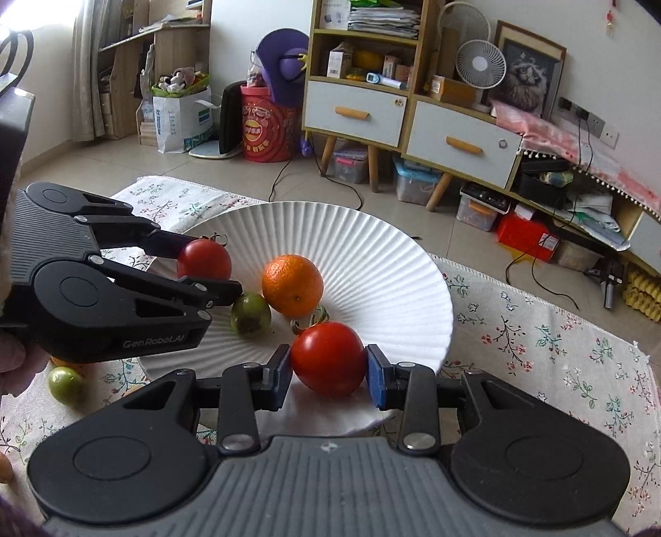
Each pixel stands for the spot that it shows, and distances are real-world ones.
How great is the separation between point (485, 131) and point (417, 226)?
1.317ft

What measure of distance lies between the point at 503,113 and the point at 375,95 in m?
0.43

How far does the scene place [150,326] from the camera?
0.348 feet

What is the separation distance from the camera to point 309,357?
0.13 metres

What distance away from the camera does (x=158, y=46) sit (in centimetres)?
104.4

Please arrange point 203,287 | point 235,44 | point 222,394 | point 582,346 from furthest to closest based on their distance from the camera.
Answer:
1. point 235,44
2. point 582,346
3. point 203,287
4. point 222,394

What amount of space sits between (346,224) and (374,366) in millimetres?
170

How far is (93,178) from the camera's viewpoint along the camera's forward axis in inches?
45.61

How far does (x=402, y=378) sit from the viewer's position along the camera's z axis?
0.327ft

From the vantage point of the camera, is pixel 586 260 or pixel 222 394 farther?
pixel 586 260

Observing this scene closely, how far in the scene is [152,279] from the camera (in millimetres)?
130

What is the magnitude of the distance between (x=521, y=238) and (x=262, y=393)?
1.12m

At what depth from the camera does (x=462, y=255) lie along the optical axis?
910 mm

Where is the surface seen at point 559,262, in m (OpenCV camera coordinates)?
(0.876, -0.071, 0.924)

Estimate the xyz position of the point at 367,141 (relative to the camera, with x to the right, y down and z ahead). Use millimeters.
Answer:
(139, -487, 997)

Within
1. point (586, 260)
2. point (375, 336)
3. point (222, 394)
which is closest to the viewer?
point (222, 394)

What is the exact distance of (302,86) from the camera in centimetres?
104.0

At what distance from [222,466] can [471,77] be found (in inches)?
45.74

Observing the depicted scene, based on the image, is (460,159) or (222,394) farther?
(460,159)

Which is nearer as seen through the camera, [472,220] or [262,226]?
[262,226]

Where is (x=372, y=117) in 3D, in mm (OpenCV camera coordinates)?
(151, -552, 934)

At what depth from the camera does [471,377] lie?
0.276 feet

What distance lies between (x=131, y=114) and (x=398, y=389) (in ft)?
7.59
